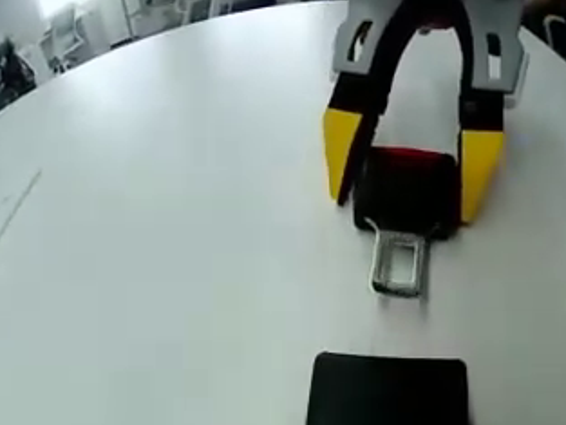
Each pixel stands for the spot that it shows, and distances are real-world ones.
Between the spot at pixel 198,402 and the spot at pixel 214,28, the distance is 22.6 in.
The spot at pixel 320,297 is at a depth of 6.5 in.
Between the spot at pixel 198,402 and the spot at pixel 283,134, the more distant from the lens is the spot at pixel 283,134.
